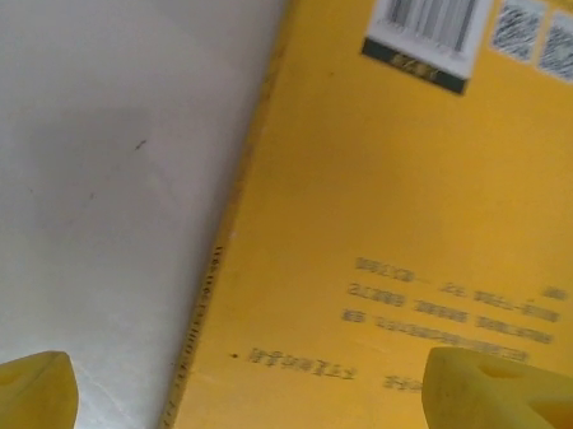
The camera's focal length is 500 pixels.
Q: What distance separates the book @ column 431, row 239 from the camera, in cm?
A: 14.4
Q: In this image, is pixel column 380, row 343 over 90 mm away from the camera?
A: yes
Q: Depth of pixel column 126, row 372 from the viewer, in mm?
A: 131
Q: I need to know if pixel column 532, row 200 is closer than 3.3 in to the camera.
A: no
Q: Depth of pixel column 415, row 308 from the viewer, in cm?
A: 14.5
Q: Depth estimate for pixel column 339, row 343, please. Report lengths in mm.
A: 138
